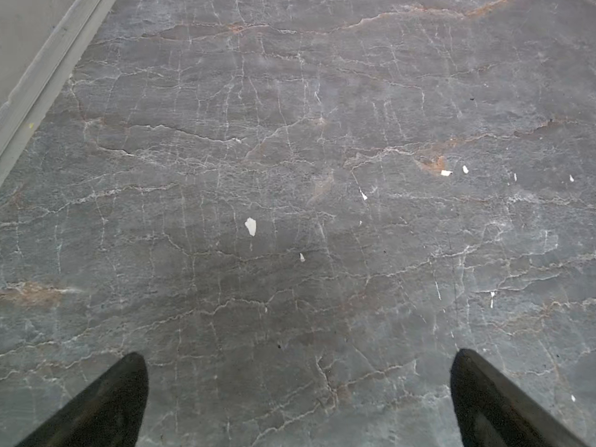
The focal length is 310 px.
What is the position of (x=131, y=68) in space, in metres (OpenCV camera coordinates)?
(-0.122, -0.107, 0.221)

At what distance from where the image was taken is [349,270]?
179 mm

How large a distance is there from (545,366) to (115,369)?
7.74 inches

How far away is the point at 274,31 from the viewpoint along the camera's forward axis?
0.792ft

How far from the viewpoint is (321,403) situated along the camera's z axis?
0.514 ft

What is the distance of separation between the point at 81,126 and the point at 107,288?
0.347ft

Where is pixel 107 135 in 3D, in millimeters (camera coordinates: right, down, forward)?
(-124, -54, 200)

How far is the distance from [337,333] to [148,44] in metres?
0.234

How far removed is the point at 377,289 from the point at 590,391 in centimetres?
11.4

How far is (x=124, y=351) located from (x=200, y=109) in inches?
5.65

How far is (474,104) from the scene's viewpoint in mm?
226

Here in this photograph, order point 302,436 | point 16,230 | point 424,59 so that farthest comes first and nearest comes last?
1. point 424,59
2. point 16,230
3. point 302,436

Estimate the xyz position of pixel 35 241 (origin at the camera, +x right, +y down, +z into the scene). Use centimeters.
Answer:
(-14.5, 0.9, 17.5)

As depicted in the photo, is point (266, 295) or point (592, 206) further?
point (592, 206)

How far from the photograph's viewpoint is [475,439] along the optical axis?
8.8cm

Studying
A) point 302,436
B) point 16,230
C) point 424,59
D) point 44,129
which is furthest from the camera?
point 424,59

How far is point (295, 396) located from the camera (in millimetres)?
157

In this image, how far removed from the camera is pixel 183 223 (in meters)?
0.183

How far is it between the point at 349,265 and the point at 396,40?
18.1cm

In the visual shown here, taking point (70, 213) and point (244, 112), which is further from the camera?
point (244, 112)

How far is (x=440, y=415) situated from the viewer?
157 millimetres

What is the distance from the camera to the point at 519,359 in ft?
0.551
